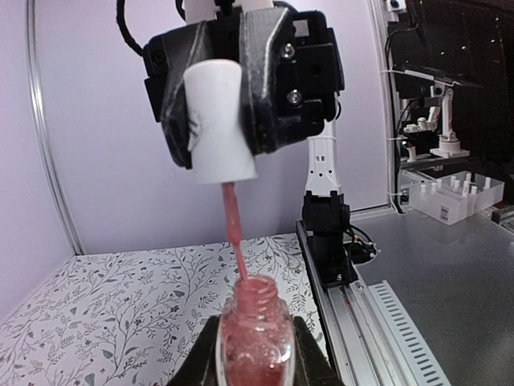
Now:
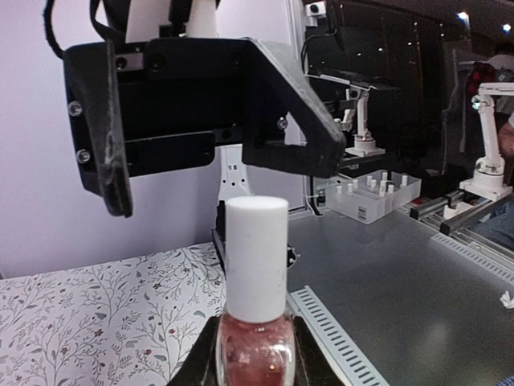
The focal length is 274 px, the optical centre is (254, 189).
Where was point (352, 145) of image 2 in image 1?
[436, 145]
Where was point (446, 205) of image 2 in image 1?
out of view
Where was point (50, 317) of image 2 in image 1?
[128, 291]
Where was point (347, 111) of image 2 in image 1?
[432, 109]
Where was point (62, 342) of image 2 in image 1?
[137, 314]
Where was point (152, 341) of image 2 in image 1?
hidden
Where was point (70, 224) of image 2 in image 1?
[156, 208]
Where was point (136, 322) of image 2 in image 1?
[214, 302]
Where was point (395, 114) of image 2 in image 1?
[480, 116]
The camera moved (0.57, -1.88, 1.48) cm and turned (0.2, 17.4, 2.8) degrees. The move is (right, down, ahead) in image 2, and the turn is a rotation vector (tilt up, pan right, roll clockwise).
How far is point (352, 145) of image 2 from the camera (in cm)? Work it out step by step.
Same point in image 1: (436, 145)
Lens distortion: too large to triangulate
Estimated depth ~ 132.0 cm
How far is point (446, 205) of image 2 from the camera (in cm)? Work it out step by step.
Same point in image 1: out of view, so can't triangulate
Estimated depth ~ 65.7 cm
